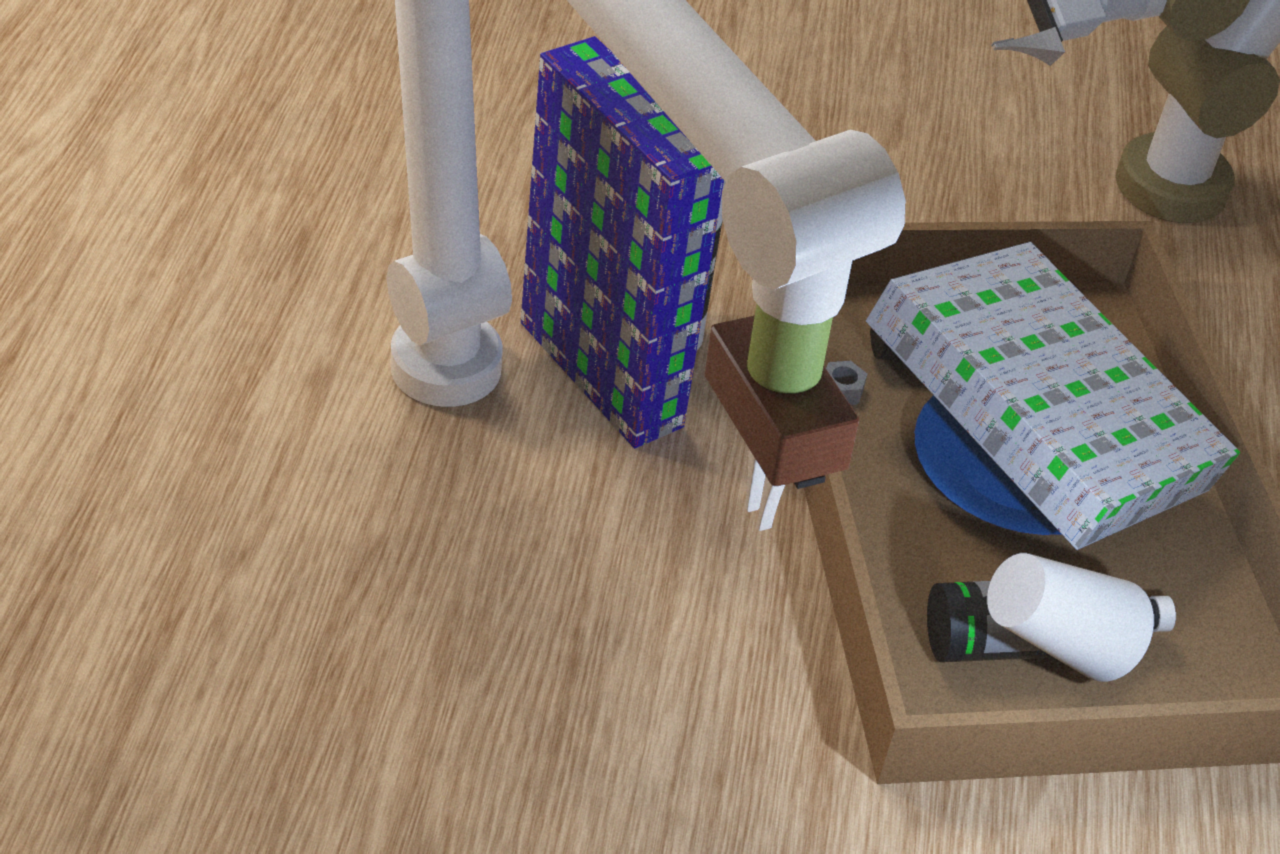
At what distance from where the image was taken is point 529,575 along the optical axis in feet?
5.505

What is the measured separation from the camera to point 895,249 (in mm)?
1952

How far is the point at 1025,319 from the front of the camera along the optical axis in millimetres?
1769

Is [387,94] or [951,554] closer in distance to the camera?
[951,554]

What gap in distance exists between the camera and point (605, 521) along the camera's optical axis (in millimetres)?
1729

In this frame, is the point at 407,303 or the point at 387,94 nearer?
the point at 407,303

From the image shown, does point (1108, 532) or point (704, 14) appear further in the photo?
point (704, 14)

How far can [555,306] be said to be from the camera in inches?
71.74

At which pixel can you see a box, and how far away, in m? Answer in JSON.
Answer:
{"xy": [1052, 391], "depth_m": 1.706}

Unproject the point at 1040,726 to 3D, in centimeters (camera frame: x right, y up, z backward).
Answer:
(31.1, -23.3, -153.2)

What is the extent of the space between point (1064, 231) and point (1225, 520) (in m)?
0.343

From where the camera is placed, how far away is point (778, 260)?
3.958 feet

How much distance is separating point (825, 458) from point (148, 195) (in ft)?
3.082

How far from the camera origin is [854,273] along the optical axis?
1968mm

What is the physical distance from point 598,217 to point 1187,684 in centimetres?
63.7

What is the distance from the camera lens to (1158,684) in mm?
1657

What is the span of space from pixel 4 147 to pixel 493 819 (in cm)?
93.8

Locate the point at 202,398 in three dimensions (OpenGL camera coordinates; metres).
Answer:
(-0.396, 0.026, -1.786)
